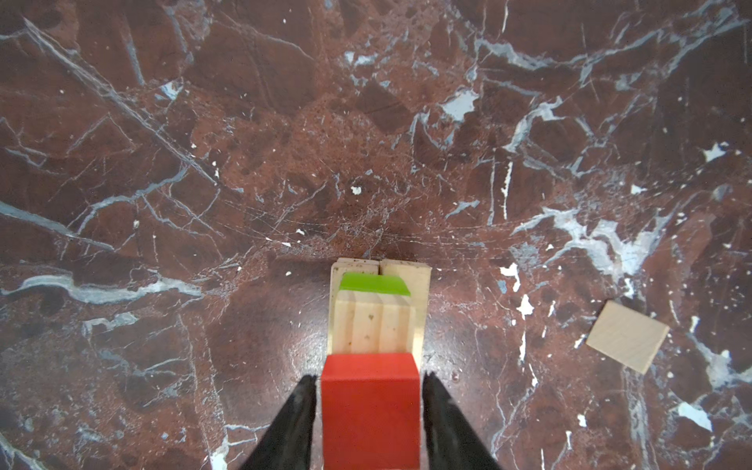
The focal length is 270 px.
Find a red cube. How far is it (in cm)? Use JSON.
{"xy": [369, 384], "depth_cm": 7.9}
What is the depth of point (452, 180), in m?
0.162
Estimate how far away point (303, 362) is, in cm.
17.1
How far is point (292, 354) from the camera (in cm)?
17.1
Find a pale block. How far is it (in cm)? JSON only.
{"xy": [628, 335], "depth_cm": 15.7}
